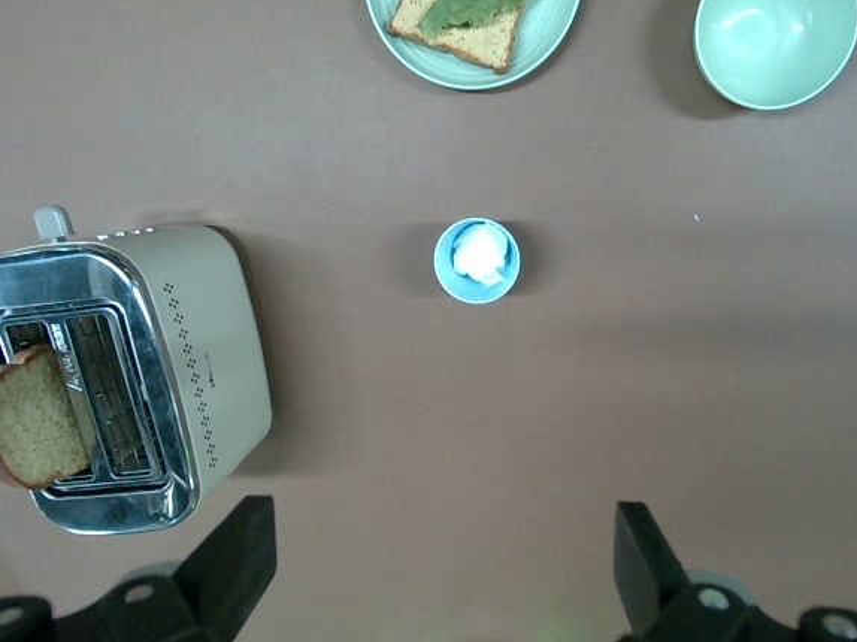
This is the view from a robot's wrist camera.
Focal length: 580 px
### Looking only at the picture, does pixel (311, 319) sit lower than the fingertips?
No.

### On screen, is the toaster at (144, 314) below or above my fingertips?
Above.

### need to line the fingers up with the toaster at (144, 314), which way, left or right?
Left.

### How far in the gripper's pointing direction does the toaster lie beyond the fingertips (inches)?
11.3 in.

